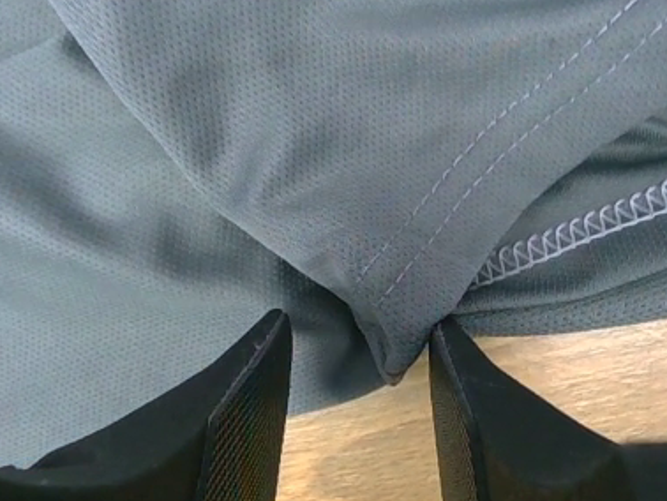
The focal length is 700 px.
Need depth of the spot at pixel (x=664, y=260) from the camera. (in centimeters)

The depth is 14.0 centimeters.

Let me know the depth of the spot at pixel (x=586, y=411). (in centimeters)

I'd say 16.6 centimeters.

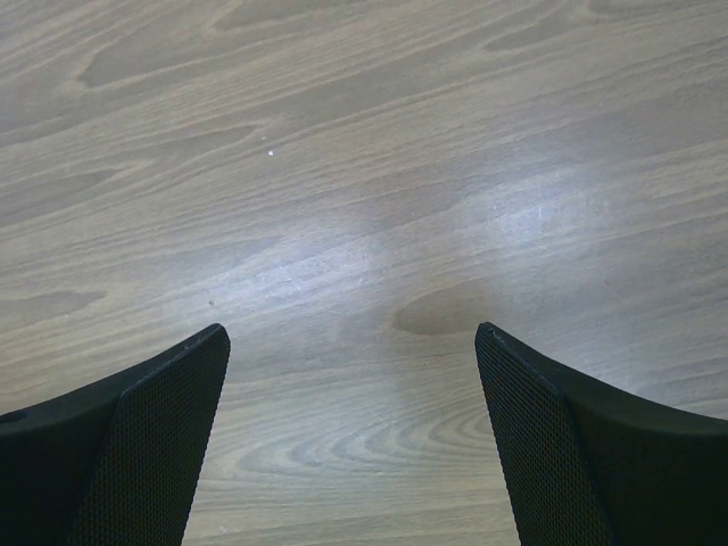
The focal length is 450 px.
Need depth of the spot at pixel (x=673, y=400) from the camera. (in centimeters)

The depth is 23.4 centimeters.

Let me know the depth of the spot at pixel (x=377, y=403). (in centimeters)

I'd say 26.7 centimeters.

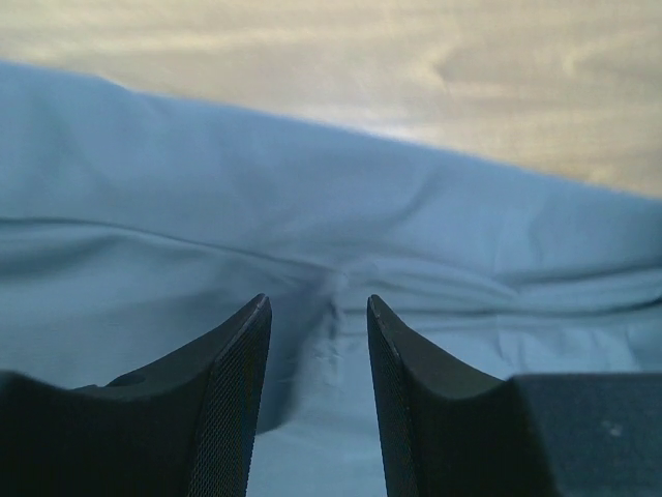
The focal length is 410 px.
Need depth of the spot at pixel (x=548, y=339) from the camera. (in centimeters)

The depth is 27.1 centimeters.

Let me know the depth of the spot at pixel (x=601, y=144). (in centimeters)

I'd say 27.4 centimeters.

